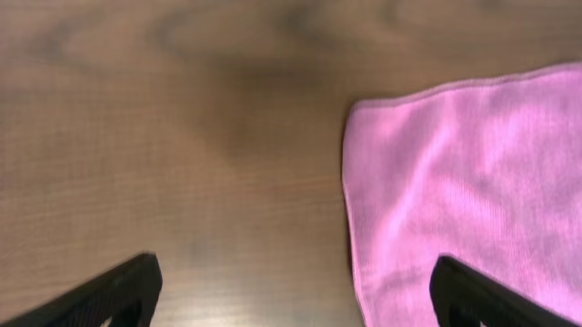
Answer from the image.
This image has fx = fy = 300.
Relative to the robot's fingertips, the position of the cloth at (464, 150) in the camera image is higher.
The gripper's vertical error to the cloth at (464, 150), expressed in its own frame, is 0.03 m down.
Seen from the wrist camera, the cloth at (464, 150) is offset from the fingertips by 0.15 m right.
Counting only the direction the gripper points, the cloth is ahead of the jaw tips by 0.17 m.
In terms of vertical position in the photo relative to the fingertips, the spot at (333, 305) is further down.
